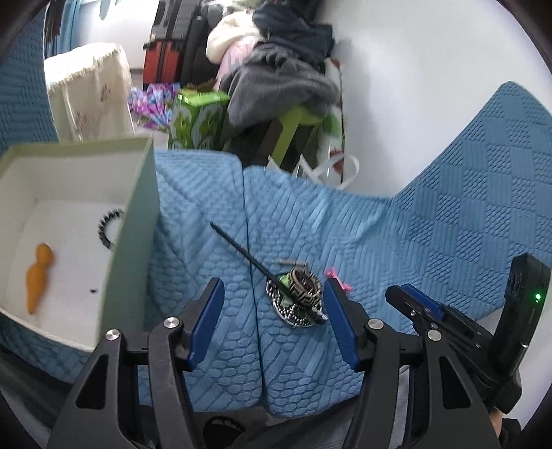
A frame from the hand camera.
Let me know the depth of point x=289, y=352. 19.9 centimetres.
Let me know the depth of point x=396, y=261. 36.2 centimetres.
Let me know the depth of point x=200, y=53. 87.5 centimetres.
Let me know the depth of point x=194, y=232. 23.7 centimetres.
Let me know the depth of point x=301, y=240. 29.3 centimetres.
